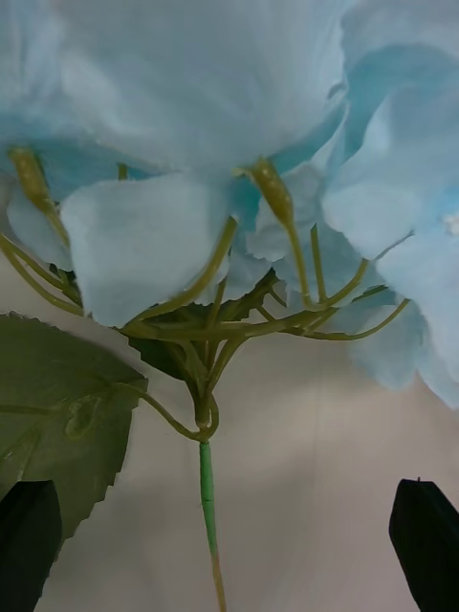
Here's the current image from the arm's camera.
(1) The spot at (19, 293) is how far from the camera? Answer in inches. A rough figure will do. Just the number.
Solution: 4
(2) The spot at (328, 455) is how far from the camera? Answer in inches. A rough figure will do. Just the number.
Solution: 7
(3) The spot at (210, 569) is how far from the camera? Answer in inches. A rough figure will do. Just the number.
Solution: 6
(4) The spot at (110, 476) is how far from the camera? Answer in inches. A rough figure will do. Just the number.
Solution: 5
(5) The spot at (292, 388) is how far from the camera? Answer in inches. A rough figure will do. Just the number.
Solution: 6
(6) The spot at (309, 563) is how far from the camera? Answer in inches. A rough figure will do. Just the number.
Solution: 8
